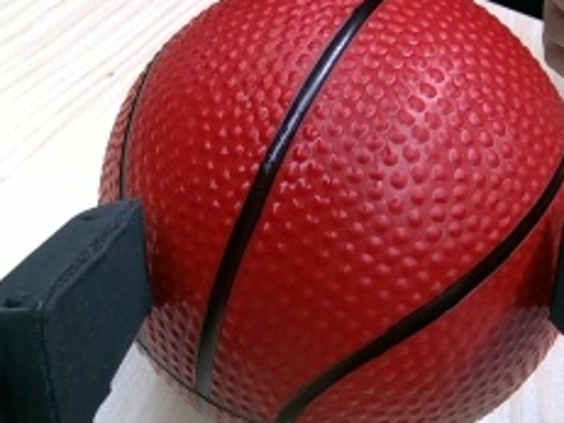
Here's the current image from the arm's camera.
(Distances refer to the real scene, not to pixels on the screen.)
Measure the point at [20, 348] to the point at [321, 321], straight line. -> 4.1 cm
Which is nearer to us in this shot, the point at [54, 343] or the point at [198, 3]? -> the point at [54, 343]
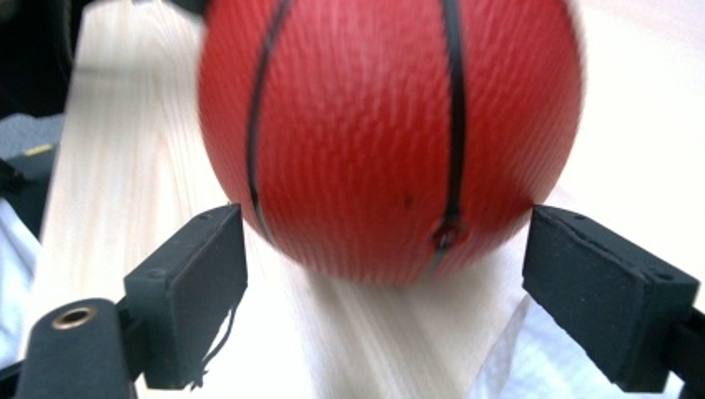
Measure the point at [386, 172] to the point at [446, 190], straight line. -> 1.6 cm
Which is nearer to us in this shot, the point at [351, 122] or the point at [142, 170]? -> the point at [351, 122]
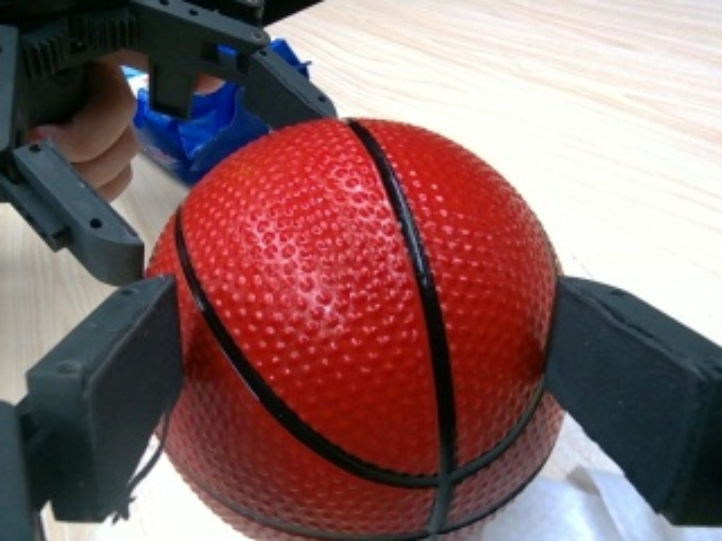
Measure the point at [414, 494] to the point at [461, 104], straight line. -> 31.2 cm
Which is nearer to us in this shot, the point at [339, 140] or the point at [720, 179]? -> the point at [339, 140]
